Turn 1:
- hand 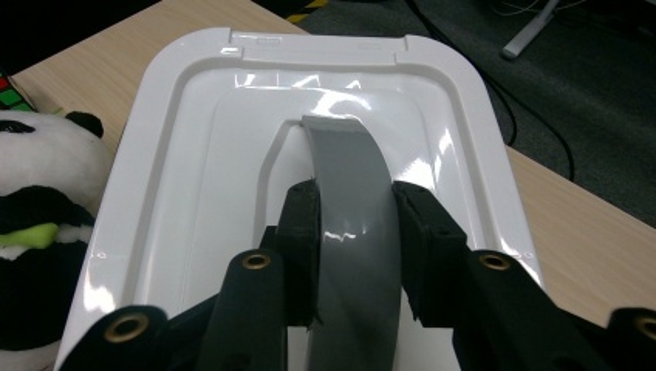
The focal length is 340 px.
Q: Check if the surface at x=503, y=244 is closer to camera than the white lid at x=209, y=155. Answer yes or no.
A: yes
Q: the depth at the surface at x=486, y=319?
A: 6.0 cm
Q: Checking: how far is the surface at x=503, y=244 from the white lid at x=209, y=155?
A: 16.3 cm
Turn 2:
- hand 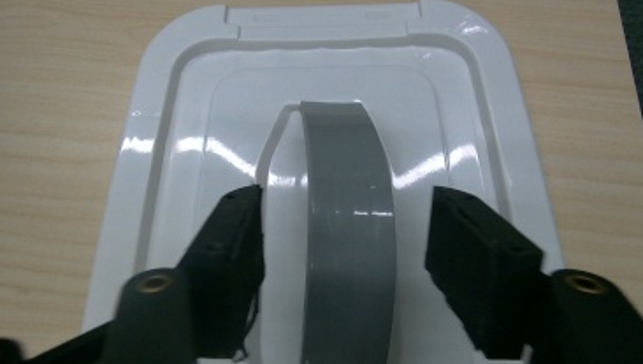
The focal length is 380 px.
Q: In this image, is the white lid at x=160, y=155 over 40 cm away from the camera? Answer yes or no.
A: no
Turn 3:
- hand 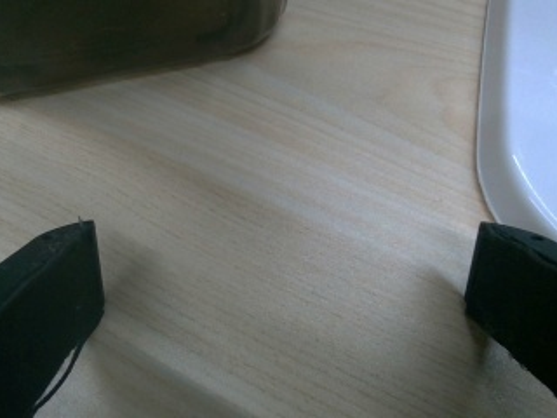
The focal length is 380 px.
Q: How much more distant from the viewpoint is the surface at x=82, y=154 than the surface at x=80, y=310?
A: 4.5 cm
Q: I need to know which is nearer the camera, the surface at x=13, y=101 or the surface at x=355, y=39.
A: the surface at x=13, y=101
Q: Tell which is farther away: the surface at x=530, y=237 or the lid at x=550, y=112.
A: the lid at x=550, y=112
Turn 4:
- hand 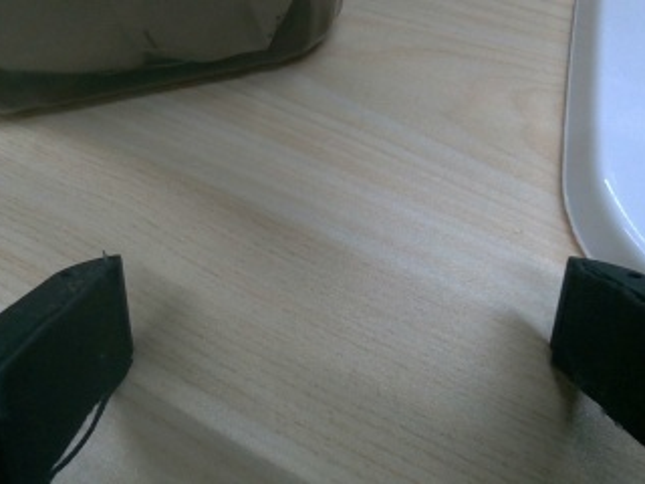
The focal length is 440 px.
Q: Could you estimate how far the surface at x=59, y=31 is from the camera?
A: 9.8 cm
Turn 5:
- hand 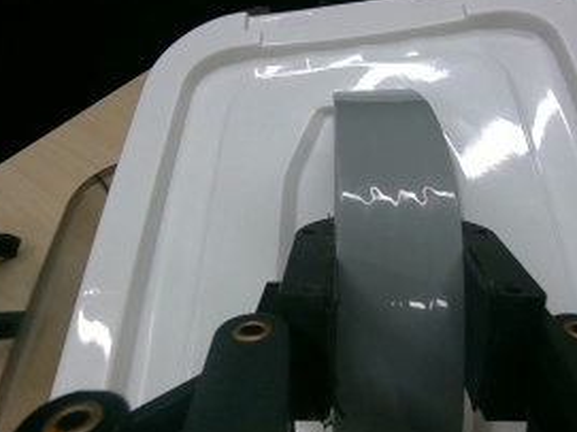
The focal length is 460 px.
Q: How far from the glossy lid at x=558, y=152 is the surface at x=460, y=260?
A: 7.9 cm
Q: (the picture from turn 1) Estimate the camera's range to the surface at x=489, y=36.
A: 158.1 cm
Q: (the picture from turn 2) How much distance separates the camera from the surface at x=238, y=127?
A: 16.8 cm
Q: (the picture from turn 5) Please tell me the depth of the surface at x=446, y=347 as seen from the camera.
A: 7.8 cm
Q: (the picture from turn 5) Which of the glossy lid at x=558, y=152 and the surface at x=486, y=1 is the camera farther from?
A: the surface at x=486, y=1
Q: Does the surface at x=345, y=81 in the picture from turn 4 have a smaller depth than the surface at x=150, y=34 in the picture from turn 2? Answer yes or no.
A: yes
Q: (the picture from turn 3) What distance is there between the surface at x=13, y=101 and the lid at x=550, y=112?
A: 16.8 cm
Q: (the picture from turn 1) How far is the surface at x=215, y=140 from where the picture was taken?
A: 19.7 cm
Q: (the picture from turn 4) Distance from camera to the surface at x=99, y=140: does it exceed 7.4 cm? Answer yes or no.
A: yes
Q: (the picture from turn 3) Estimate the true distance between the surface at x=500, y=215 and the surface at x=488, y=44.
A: 7.1 cm
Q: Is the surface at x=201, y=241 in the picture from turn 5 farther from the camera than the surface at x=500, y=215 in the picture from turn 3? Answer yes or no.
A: yes
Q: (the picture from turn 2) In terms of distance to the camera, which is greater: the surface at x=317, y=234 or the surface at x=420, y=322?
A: the surface at x=420, y=322
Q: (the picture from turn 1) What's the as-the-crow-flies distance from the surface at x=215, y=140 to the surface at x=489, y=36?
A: 175.3 cm
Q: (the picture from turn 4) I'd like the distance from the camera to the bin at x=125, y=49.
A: 10.9 cm
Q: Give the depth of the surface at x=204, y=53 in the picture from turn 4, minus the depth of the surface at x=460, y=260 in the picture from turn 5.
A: 3.7 cm
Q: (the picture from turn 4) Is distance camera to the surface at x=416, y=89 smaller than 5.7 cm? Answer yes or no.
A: no
